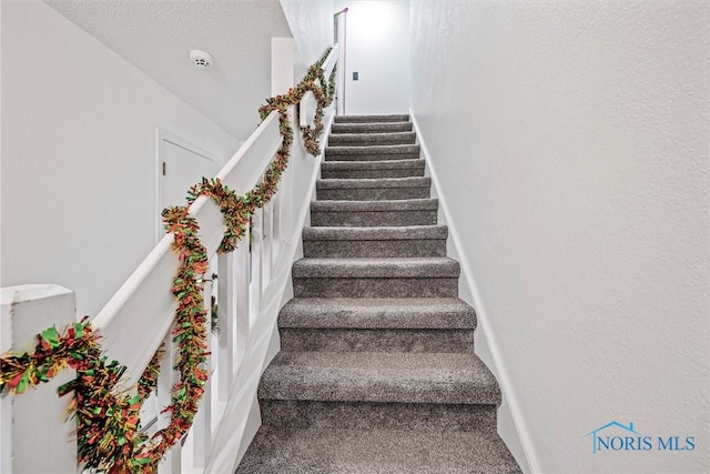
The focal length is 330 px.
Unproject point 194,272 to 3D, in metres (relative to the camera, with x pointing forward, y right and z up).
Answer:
(0.70, -0.34, -0.08)

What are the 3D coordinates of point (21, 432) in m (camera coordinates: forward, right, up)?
(0.38, -0.39, -0.23)

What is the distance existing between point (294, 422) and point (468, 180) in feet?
4.03

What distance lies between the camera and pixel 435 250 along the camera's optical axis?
187cm

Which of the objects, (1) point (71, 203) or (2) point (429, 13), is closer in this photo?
(1) point (71, 203)

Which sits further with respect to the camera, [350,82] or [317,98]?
[350,82]

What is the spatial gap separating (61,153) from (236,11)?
1.04 m

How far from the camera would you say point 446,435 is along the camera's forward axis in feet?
3.54

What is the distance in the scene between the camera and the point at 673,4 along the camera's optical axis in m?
0.49

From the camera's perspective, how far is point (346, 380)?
1120mm

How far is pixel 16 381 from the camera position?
0.37m

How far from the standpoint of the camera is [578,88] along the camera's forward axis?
700 millimetres

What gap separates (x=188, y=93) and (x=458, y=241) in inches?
86.2

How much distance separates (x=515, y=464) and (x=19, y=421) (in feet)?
3.69

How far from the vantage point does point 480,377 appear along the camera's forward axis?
44.0 inches

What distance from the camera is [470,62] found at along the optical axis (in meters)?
1.45

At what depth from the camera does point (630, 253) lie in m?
0.57

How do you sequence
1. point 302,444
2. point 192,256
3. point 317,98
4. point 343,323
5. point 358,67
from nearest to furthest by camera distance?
point 192,256 → point 302,444 → point 343,323 → point 317,98 → point 358,67

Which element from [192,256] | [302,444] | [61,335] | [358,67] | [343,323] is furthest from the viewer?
[358,67]

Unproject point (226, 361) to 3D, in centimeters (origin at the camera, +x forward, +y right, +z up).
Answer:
(96, -38, -37)

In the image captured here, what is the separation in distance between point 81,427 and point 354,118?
3560 millimetres

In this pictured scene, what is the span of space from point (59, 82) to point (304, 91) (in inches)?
44.3

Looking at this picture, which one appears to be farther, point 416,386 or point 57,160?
point 57,160
